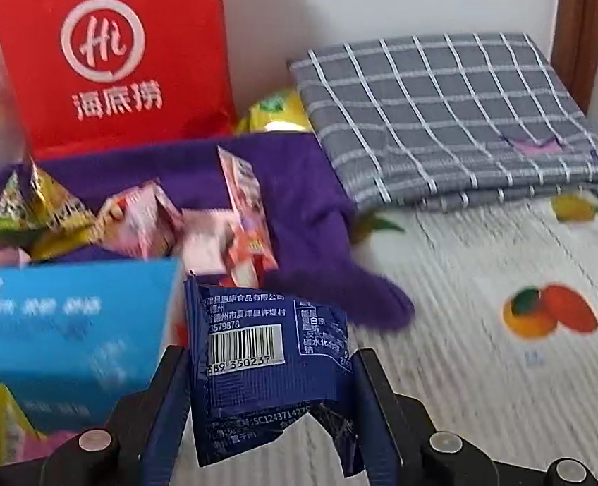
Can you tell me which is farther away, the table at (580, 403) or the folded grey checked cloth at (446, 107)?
the folded grey checked cloth
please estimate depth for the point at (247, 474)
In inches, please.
roughly 7.6 inches
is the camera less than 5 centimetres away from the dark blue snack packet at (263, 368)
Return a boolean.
false
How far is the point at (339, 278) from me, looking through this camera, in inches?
roughly 10.2 inches
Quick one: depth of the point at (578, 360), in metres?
roughly 0.233 metres
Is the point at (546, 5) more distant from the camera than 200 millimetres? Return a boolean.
true
